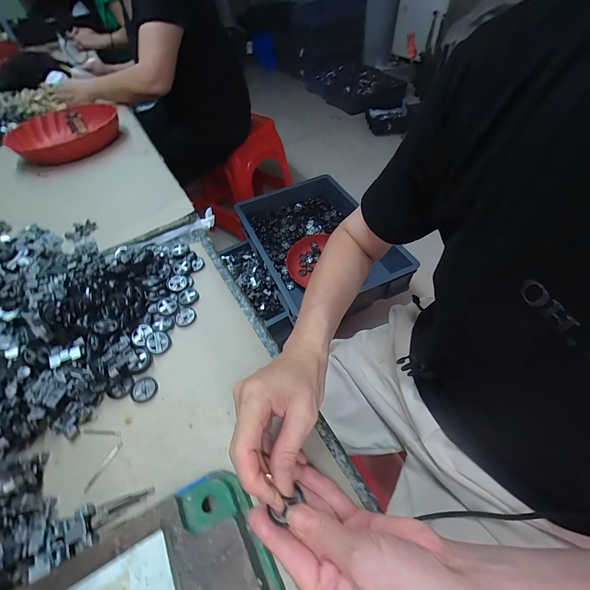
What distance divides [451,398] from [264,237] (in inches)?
34.90

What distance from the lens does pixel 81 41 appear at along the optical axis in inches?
50.81

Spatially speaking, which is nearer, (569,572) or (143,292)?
(569,572)

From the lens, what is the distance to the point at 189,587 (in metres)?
0.192

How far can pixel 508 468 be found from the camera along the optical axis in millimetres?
302

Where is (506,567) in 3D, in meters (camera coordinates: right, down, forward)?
(0.132, 0.171, 0.185)

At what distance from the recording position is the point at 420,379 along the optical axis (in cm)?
36.7

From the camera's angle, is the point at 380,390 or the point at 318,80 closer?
the point at 380,390

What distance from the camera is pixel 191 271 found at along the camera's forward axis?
42.8 cm

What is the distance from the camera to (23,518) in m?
0.245

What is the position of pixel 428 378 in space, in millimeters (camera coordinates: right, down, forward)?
(163, 102, 362)

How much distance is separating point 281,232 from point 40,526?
99.0cm

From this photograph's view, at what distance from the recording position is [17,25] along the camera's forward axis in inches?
64.50

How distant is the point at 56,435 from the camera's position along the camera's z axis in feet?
0.985

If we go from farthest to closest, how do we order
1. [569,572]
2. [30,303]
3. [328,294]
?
[30,303], [328,294], [569,572]

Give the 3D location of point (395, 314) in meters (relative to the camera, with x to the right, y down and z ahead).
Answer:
(0.163, 0.032, 0.482)

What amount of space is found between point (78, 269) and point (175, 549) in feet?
1.265

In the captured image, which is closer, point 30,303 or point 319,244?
point 30,303

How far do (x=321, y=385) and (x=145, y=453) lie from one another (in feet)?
0.607

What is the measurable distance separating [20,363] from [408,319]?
494 mm

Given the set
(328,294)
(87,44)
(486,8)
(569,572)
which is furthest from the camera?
(486,8)

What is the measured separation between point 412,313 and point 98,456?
1.433ft

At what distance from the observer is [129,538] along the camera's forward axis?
0.210 meters
